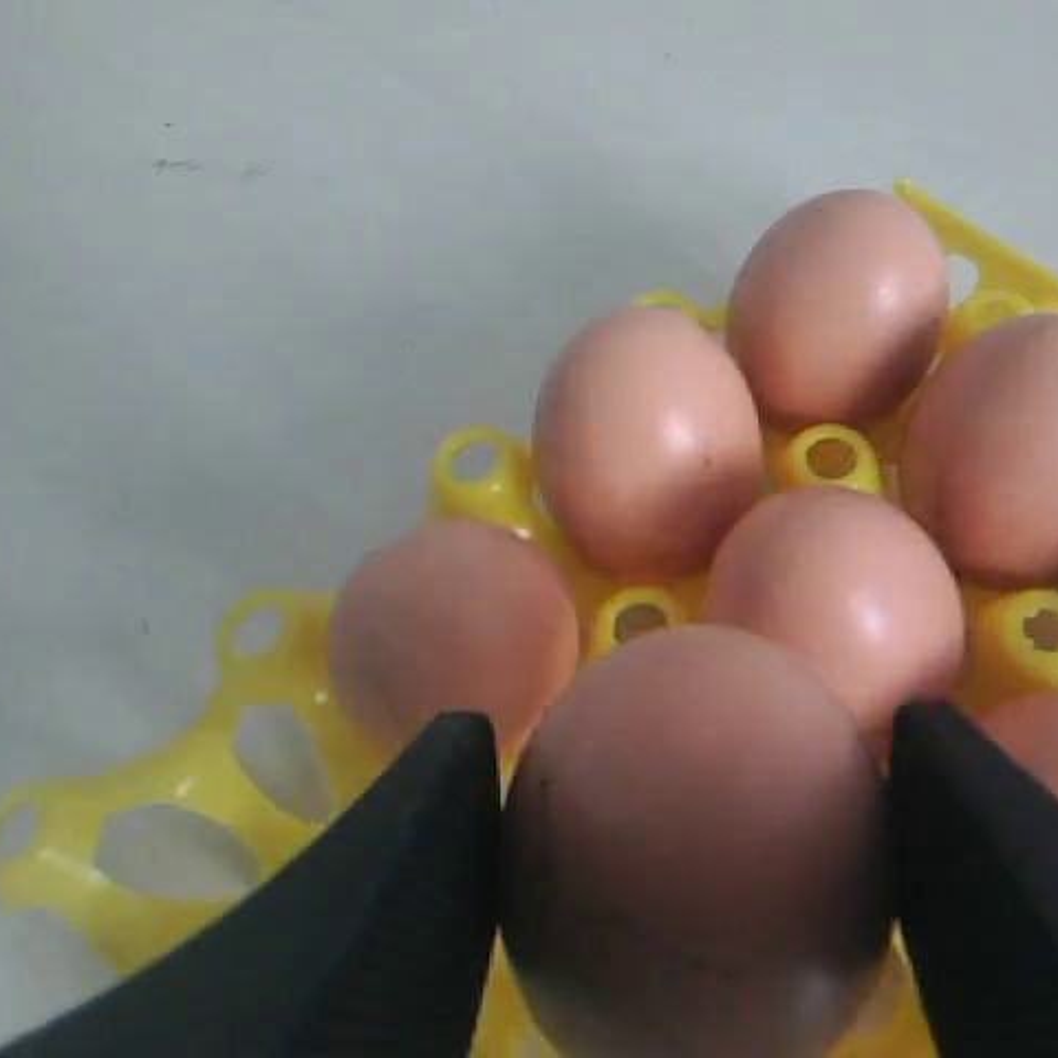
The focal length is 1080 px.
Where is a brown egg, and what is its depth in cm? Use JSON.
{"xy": [697, 904], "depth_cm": 9.3}
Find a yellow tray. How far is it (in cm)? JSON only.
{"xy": [1041, 638], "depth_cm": 17.9}
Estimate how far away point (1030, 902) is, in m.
0.078
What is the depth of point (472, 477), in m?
0.209
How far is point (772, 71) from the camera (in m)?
0.318
